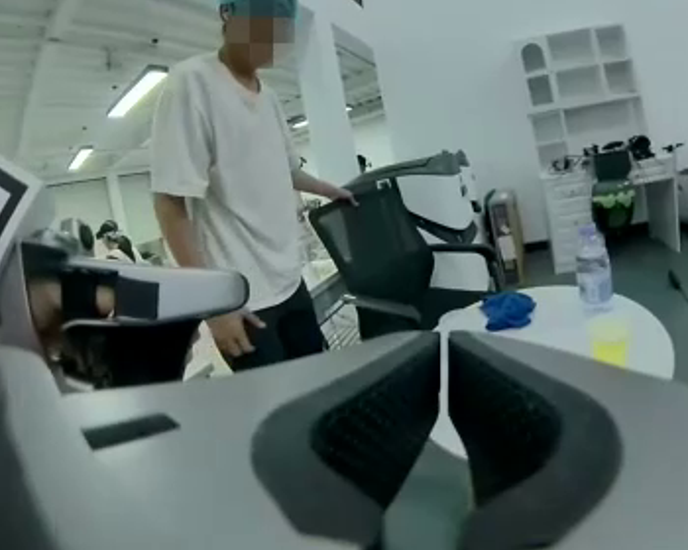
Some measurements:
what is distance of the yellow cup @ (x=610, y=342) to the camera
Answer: Roughly 32 centimetres.
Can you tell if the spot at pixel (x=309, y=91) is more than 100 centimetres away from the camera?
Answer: Yes.
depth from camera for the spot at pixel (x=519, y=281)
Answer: Roughly 191 centimetres.
